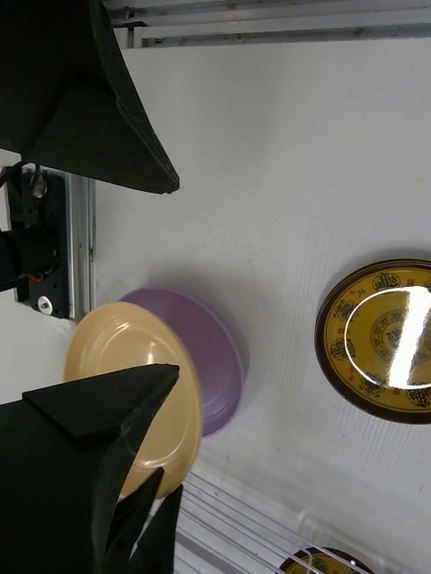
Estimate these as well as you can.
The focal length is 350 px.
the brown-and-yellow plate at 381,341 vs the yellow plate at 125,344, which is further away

The yellow plate.

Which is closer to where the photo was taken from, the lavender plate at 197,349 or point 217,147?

Point 217,147.

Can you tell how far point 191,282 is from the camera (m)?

0.405 metres.

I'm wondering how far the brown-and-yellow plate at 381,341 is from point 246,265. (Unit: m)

0.148 metres.

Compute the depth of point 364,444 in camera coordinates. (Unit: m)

0.366 metres.

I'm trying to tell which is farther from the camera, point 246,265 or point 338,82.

Point 246,265.

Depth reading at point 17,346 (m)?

0.575 metres.

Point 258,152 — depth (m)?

0.337 metres.

